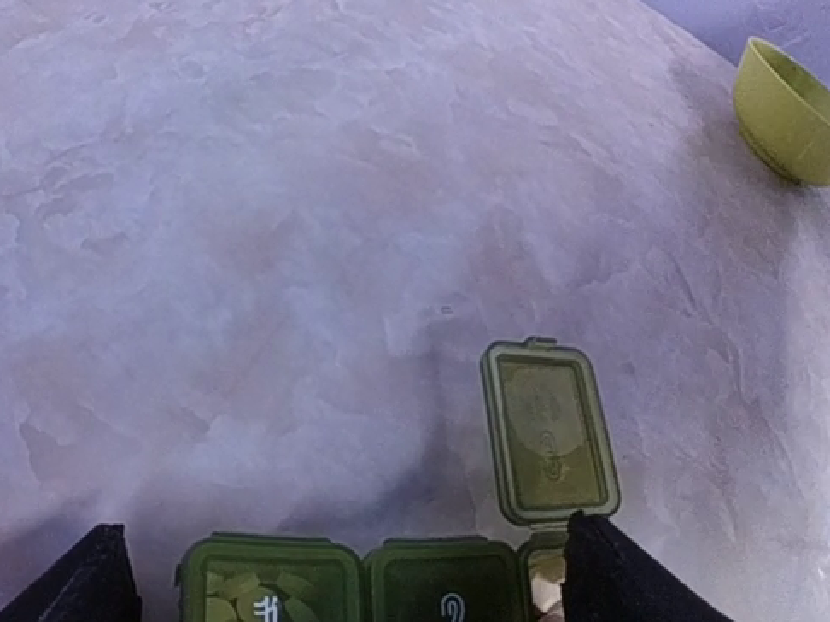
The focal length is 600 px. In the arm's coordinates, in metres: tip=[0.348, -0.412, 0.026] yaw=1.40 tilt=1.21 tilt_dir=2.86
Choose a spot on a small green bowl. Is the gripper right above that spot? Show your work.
Small green bowl: at (796, 127)
Where the gripper would land: (349, 556)
Gap right in the image: about 0.263 m
Gap up in the image: about 0.206 m
Image right, in the arm's axes = (cos(yaw), sin(yaw)) = (cos(1.40), sin(1.40)) = (0.170, 0.985)
Image up, in the arm's axes = (-sin(yaw), cos(yaw)) = (-0.985, 0.170)
Move = gap right * image right + gap up * image up = 0.263 * (0.170, 0.985) + 0.206 * (-0.985, 0.170) = (-0.158, 0.294) m
Goal = tip + move = (0.348, -0.412) + (-0.158, 0.294) = (0.190, -0.118) m
Length of the move = sqrt((-0.158)^2 + 0.294^2) = 0.334 m
Lined up (within 0.02 m)? 0.334 >= 0.02, so no
